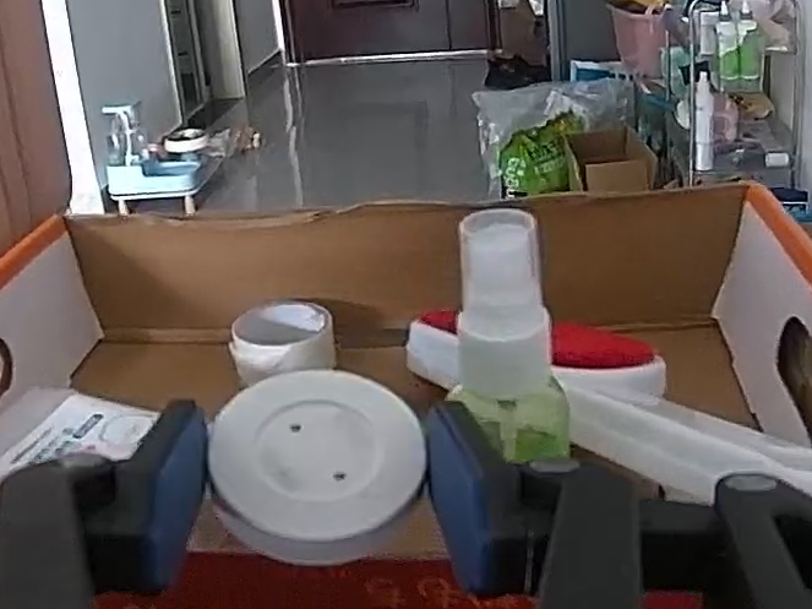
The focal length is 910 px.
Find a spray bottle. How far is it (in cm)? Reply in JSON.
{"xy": [507, 386], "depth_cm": 21.0}
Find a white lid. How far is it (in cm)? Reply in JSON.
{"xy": [316, 465], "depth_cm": 13.4}
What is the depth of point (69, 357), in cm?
42.7
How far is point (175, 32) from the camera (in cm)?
368.9
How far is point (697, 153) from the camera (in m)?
1.900
